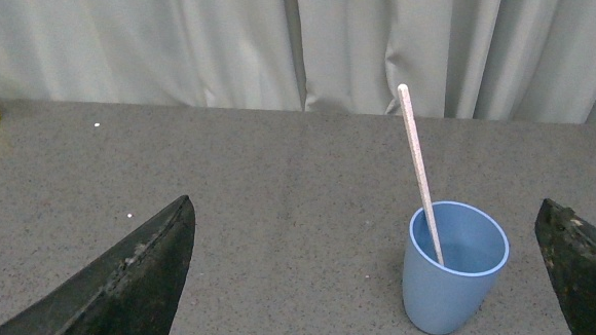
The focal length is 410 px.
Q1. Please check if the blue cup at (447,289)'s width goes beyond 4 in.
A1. nope

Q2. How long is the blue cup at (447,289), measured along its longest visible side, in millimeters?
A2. ~119 mm

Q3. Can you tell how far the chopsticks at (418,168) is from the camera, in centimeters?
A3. ~31.5 cm

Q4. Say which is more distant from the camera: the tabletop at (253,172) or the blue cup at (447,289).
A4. the tabletop

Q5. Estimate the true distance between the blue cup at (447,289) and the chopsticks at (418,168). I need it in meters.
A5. ~0.098 m

